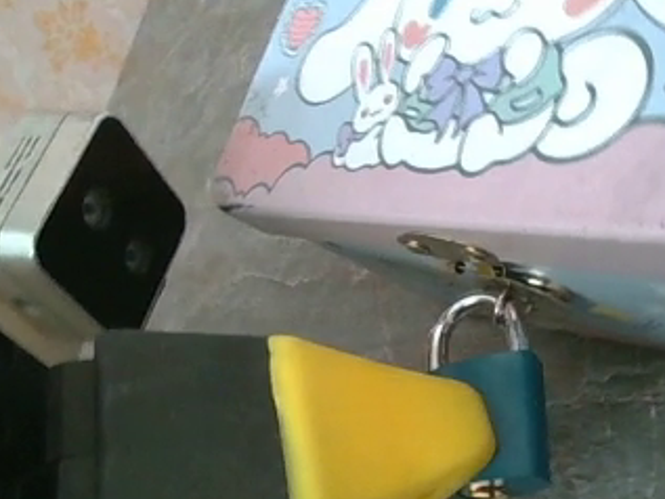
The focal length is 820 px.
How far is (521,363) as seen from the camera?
0.472 ft

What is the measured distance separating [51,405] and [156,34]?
19.57 inches

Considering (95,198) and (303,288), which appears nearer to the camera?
(95,198)

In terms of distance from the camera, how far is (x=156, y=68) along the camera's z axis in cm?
58.0

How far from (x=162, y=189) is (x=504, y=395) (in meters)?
0.10

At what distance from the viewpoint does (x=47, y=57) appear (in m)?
0.68

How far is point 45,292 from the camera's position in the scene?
0.18 meters

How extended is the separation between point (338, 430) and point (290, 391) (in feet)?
0.03

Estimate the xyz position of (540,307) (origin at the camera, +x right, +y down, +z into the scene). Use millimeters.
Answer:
(44, 12, 168)

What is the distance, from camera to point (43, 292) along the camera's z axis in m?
0.18

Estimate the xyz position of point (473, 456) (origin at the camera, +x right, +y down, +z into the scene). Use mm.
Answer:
(24, 35, 134)

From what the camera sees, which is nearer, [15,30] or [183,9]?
[183,9]

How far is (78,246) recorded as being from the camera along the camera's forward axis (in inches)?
7.16

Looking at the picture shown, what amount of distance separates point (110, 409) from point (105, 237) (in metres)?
0.06

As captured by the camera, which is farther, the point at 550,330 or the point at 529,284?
the point at 550,330

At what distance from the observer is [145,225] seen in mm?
203

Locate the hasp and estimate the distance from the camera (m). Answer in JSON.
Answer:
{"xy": [473, 261], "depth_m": 0.147}

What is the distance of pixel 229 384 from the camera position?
136 mm

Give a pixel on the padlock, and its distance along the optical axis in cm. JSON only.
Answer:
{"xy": [506, 414], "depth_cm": 14.1}
